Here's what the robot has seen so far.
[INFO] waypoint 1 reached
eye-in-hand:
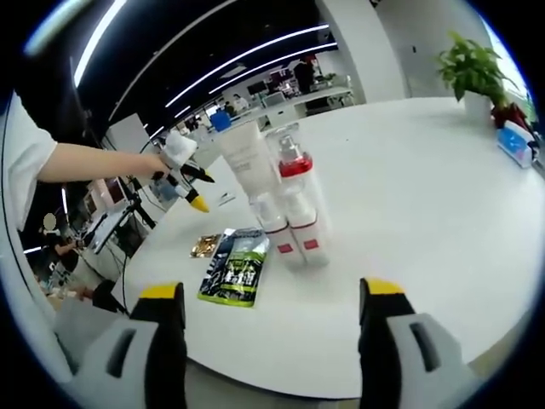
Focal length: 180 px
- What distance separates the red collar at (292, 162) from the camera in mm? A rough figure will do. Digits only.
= 186
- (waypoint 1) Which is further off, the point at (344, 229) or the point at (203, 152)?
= point at (203, 152)
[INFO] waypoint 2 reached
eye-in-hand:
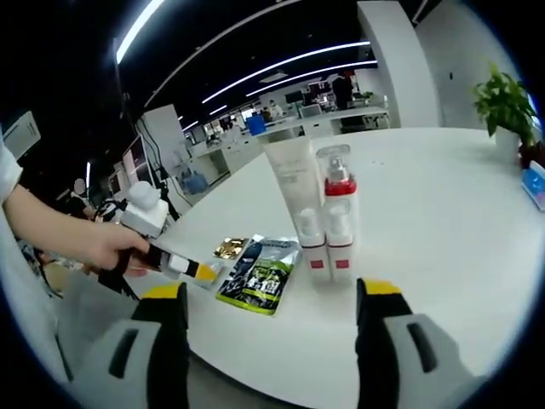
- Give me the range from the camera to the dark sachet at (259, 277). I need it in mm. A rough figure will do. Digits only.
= 266
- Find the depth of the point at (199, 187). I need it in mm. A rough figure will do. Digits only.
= 3395
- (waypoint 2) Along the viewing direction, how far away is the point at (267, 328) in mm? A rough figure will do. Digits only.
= 186
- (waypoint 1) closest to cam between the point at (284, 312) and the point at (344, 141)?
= point at (284, 312)
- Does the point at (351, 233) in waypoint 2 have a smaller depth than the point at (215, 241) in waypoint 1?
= Yes
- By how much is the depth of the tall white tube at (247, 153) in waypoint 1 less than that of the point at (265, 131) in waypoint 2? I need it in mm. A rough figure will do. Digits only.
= 2615
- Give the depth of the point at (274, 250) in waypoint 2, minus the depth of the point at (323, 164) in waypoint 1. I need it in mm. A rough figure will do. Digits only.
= -117
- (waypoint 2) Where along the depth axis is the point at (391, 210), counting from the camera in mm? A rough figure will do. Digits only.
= 291
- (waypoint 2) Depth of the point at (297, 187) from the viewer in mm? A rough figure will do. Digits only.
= 210
